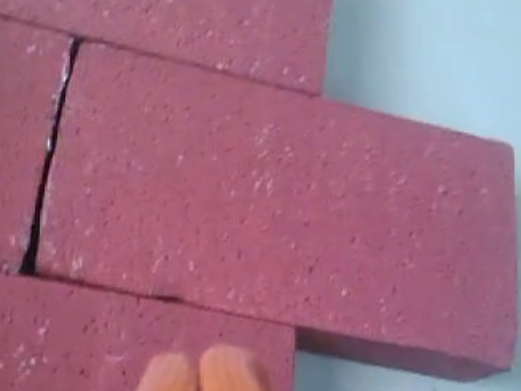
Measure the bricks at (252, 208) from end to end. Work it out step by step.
Actual size ≈ 23.4 cm
Edge pixels: (52, 159), (517, 273)
Apparent size = √((517 − 52)² + (273 − 159)²) = 479 px
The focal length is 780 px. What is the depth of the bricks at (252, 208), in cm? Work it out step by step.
Depth = focal length × actual size ÷ apparent size = 780 × 23.4 ÷ 479 = 38.1 cm
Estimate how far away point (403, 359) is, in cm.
39.1
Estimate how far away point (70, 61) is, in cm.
37.7
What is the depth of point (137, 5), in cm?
39.2
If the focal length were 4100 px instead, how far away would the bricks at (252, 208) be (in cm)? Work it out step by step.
Depth = focal length × actual size ÷ apparent size = 4100 × 23.4 ÷ 479 = 200.3 cm
